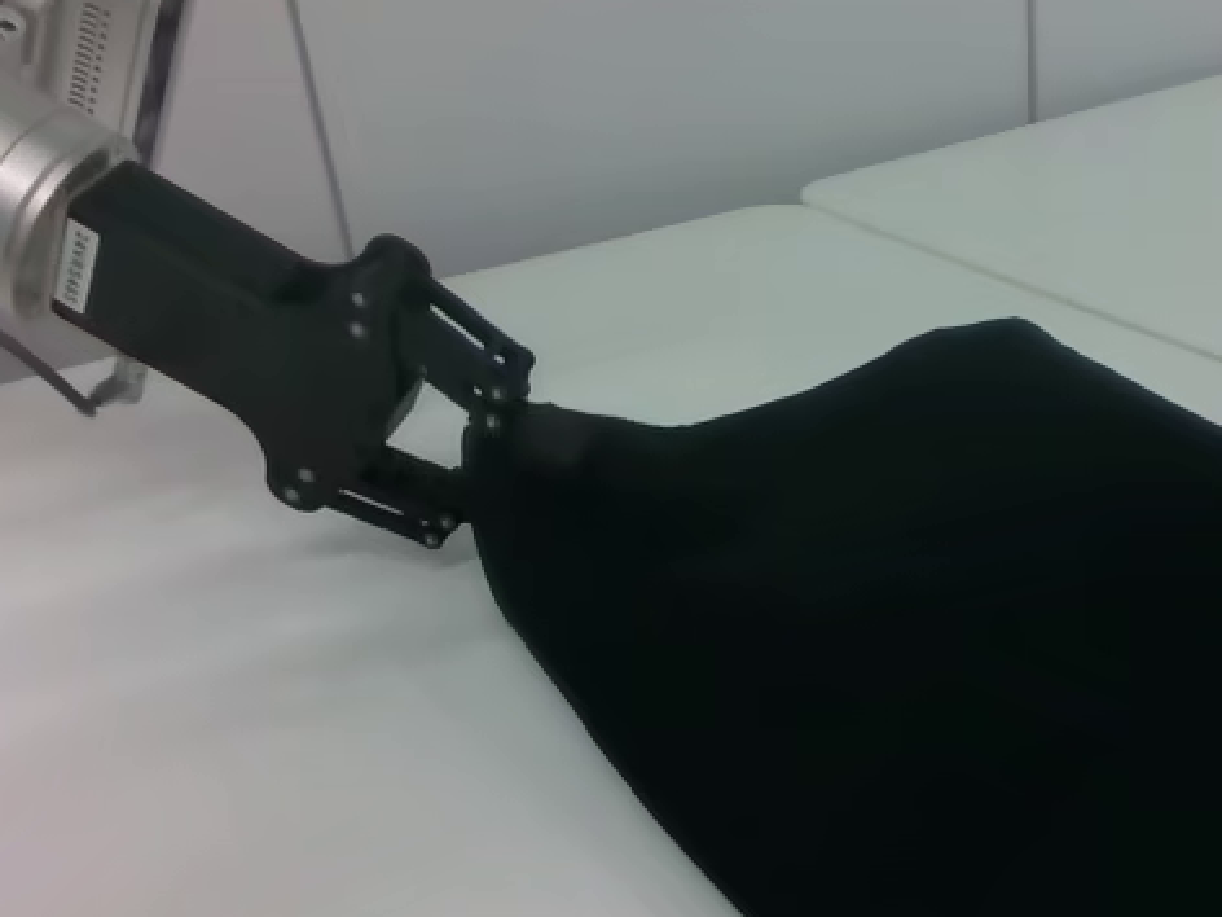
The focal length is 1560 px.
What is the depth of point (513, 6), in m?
0.769
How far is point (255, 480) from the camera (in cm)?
53.9
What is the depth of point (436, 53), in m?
0.762
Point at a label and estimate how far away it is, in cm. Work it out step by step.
Location: (81, 244)
Edges: (70, 307), (84, 225)
Size in the image = √((84 - 70)² + (307 - 225)²) = 83 px
Real size ≈ 2.3 cm
Depth = focal length × real size / size in the image = 1560 × 2.3 / 83 = 43.2 cm
